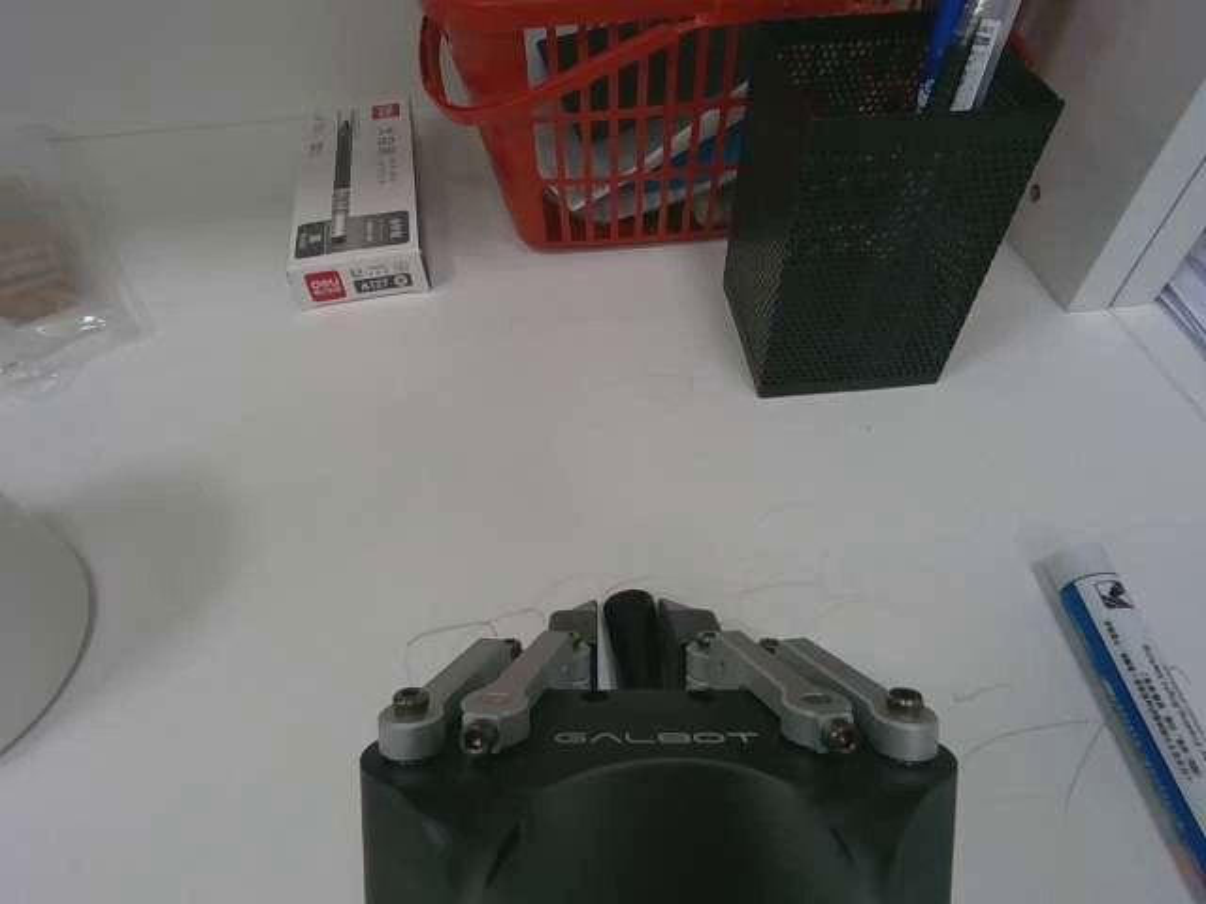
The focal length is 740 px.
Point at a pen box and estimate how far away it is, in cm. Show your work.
Pixel: (360, 206)
Edges: (295, 211), (414, 196)
Size in pixels = √((414 − 295)² + (211 − 196)²) = 120 px
Physical size ≈ 5.4 cm
Depth = focal length × physical size ÷ size in pixels = 740 × 5.4 ÷ 120 = 33.3 cm
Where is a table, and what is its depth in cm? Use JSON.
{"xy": [473, 473], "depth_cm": 26.4}
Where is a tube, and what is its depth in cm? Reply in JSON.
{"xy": [1131, 660], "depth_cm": 20.3}
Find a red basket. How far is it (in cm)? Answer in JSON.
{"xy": [586, 132], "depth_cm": 29.1}
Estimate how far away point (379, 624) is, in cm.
22.8
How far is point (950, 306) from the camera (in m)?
0.258
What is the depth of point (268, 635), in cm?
22.7
